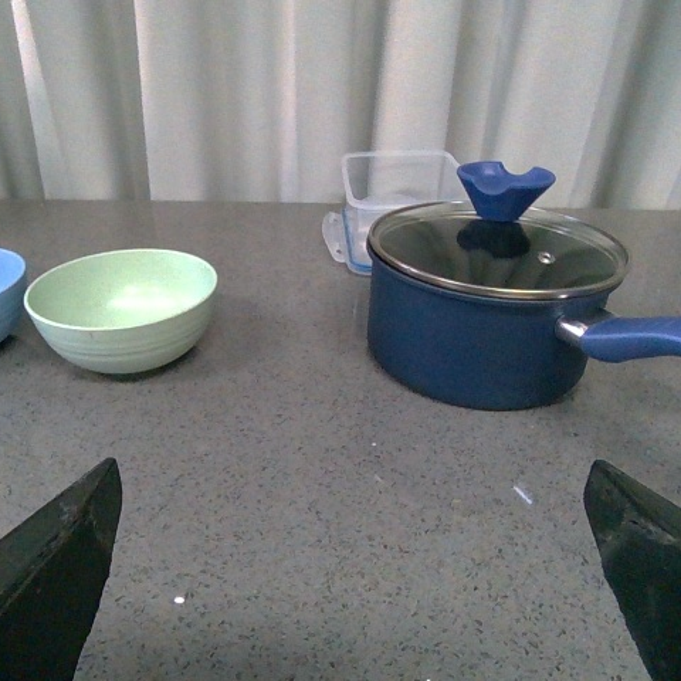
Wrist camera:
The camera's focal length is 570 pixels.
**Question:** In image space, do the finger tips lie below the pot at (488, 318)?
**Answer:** Yes.

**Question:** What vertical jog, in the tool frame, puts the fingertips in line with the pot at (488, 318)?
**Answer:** Down by 8.0 cm.

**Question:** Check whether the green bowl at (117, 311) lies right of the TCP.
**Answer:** No.

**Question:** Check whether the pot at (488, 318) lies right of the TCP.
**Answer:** Yes.

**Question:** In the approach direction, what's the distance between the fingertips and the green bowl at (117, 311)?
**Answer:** 33.4 cm.

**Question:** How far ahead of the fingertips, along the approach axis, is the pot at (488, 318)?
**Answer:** 21.7 cm.

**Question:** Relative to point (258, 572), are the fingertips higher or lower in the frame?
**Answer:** Higher.

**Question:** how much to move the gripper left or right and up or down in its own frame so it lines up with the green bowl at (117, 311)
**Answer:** Left by 15.4 cm, down by 13.4 cm.

